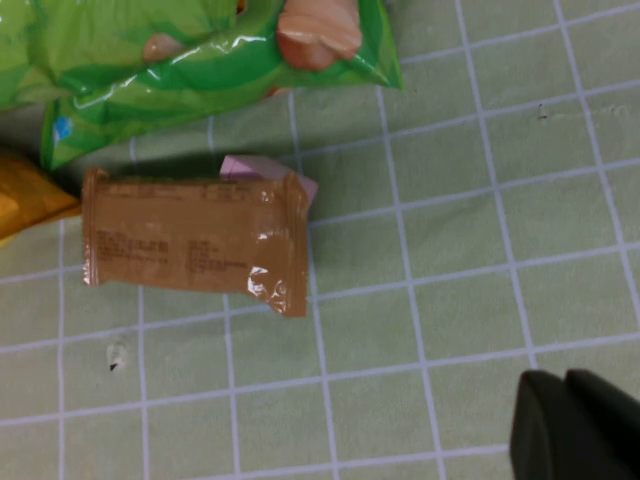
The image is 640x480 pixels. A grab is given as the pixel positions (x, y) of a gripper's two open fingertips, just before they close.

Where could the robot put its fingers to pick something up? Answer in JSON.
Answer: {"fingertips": [[172, 314], [210, 174]]}

